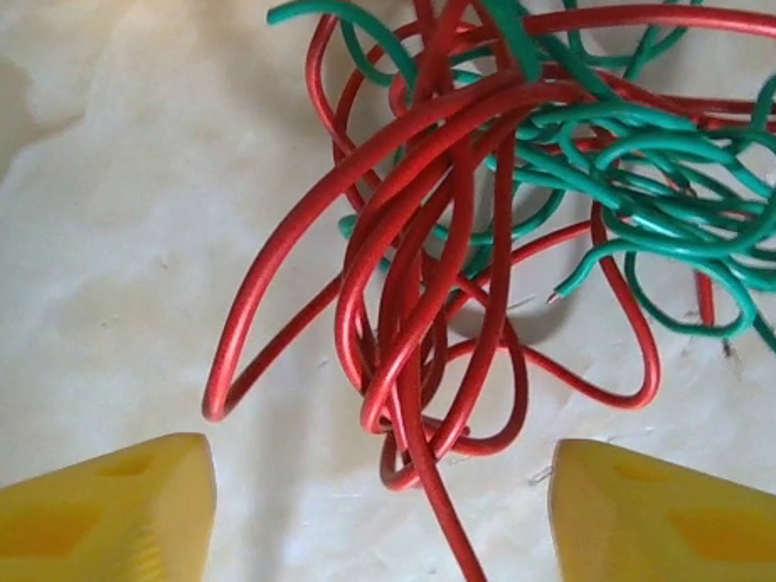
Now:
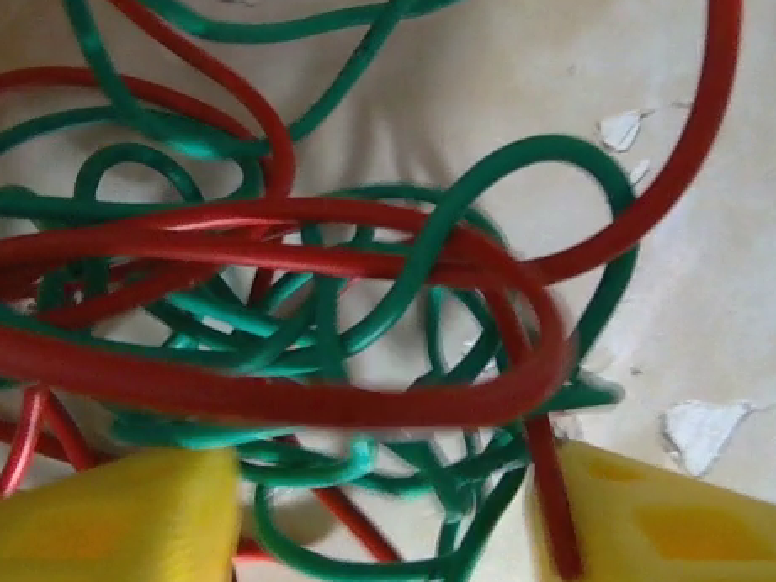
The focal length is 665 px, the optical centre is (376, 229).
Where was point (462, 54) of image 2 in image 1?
[696, 62]
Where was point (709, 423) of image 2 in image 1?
out of view
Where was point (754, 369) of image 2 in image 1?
out of view
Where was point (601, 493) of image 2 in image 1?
on the gripper
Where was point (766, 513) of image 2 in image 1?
on the gripper
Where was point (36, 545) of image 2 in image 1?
on the gripper
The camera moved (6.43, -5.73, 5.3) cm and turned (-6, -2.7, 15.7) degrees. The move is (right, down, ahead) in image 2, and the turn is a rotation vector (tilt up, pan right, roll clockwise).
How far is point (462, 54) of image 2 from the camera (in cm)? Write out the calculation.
Same point in image 1: (696, 62)
Lens distortion: small
Corrected for the turn = (696, 62) rotated by (6, 2.7, -15.7) degrees = (678, -110)
Disparity in x = 678 - 462 = 216 px
Pixels from centre = 678 - 376 = 302 px
Depth = (focal length × move right - pixels from centre × move ahead) / disparity = (665 × 6.43 - 302 × 5.3) / 216 = (4275.95 - 1600.6) / 216 = 2675.35 / 216 = 12.4 cm
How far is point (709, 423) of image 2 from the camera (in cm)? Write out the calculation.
Same point in image 1: out of view, so can't triangulate
Depth ≈ 12.0 cm
